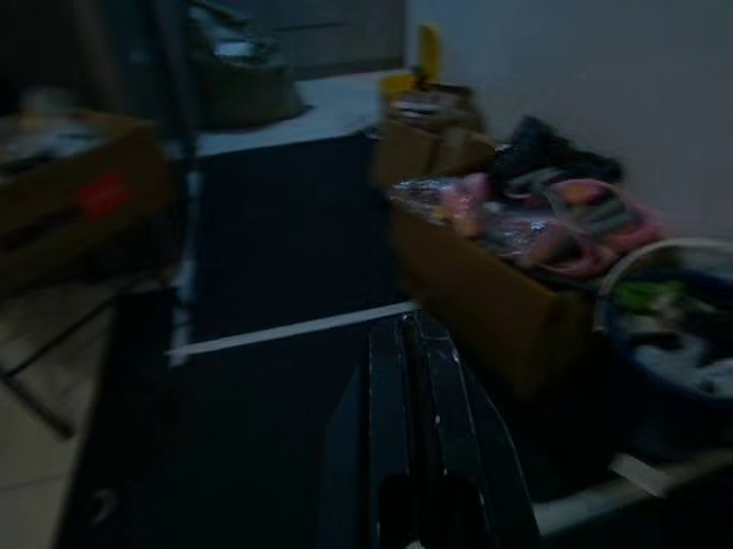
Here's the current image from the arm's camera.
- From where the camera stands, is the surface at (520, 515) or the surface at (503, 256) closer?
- the surface at (520, 515)
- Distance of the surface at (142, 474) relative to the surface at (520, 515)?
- approximately 104.9 centimeters
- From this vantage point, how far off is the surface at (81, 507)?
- approximately 88.0 centimeters
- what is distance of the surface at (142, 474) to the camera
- approximately 92.4 centimeters
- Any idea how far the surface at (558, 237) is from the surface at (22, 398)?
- approximately 111.4 centimeters
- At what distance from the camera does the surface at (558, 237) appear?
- approximately 90.1 centimeters
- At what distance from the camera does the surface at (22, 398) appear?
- approximately 94.1 centimeters
